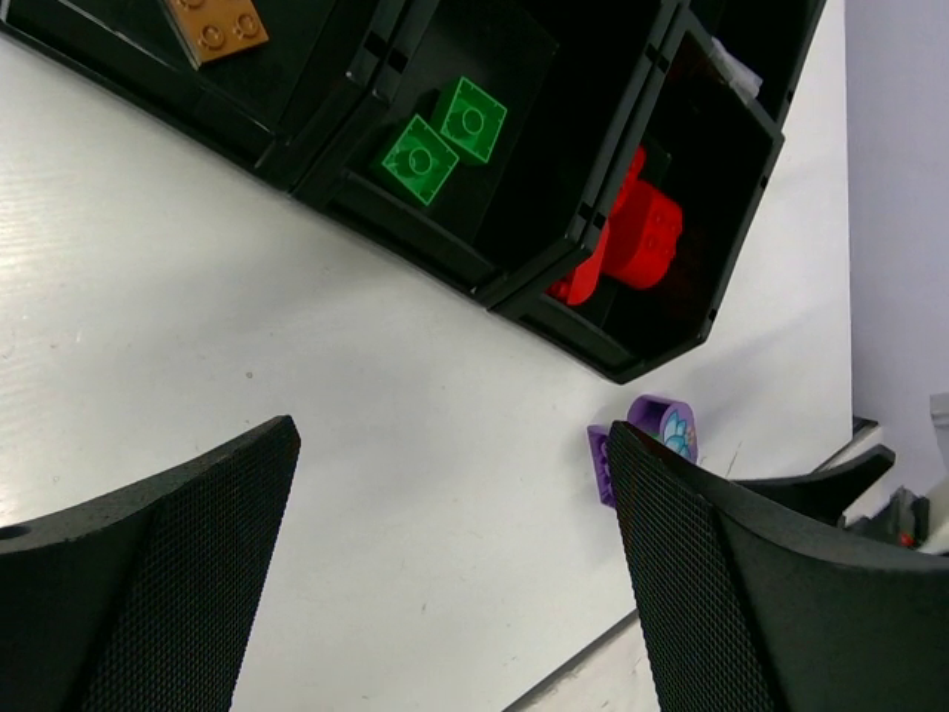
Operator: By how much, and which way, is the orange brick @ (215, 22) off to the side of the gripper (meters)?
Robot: My estimate is 0.104 meters left.
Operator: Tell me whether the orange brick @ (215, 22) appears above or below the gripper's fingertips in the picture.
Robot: In the picture, the orange brick @ (215, 22) is above the gripper's fingertips.
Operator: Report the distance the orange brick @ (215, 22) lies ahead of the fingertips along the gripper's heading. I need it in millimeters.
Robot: Around 179 millimeters to go.
